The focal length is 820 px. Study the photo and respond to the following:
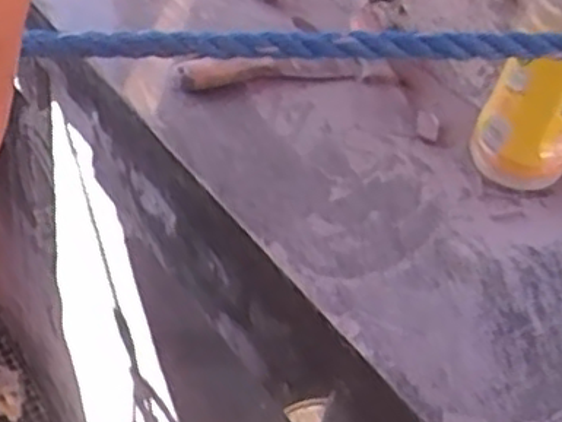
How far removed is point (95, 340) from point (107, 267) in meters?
0.23

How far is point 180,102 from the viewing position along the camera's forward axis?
782 mm

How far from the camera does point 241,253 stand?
0.68 meters

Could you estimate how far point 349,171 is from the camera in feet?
2.41

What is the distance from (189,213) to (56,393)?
42.30 inches

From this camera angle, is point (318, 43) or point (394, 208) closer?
point (318, 43)

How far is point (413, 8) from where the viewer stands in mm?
865

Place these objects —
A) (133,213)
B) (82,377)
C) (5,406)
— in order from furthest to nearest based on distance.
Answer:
(5,406), (82,377), (133,213)

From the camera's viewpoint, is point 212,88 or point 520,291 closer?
point 520,291

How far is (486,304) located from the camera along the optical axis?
64.3 centimetres

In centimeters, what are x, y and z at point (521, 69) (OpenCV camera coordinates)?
(19.2, -11.4, 68.5)

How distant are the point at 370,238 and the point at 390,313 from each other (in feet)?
0.25

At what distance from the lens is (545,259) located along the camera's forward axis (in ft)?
2.28

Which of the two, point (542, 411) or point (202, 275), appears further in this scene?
point (202, 275)

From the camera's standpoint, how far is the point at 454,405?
22.44 inches

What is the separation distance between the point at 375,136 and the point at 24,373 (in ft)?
3.96

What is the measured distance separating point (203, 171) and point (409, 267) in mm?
191

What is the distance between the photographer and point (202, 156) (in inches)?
28.28

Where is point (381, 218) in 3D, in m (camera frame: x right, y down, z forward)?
(0.083, 0.006, 0.698)

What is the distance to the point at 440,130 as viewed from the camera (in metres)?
0.79

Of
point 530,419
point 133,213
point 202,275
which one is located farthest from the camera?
point 133,213

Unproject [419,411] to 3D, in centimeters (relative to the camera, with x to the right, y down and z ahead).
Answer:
(9.2, 13.5, 56.3)

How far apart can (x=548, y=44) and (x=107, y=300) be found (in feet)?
2.72
